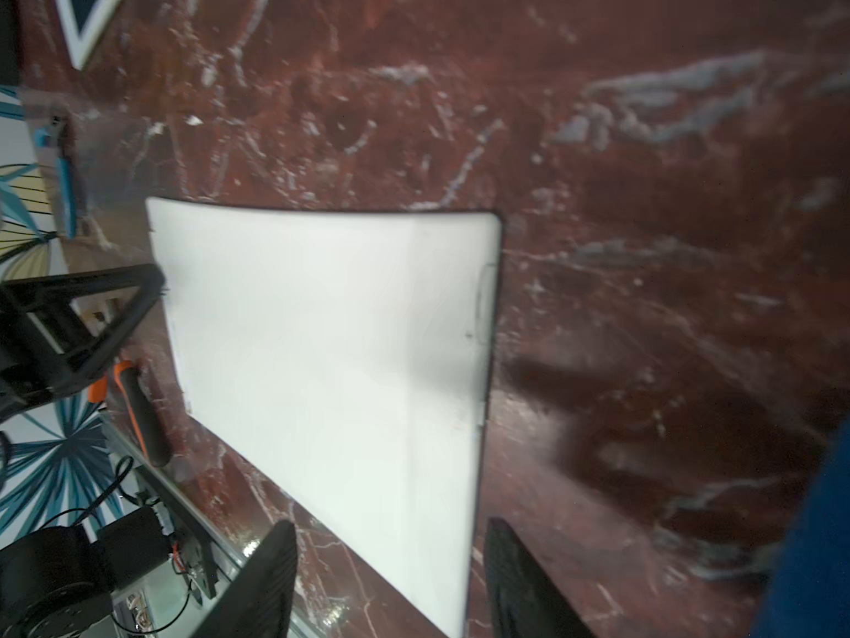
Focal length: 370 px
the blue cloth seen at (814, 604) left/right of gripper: right
